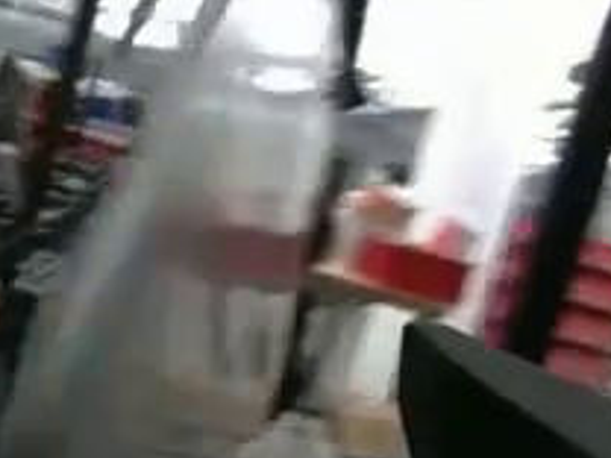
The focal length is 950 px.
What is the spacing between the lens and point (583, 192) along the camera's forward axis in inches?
29.76

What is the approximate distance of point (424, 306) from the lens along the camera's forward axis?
4.322 m

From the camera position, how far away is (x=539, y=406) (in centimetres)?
8.7

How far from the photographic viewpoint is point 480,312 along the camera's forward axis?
15.206 ft

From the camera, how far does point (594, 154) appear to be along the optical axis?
0.757 meters
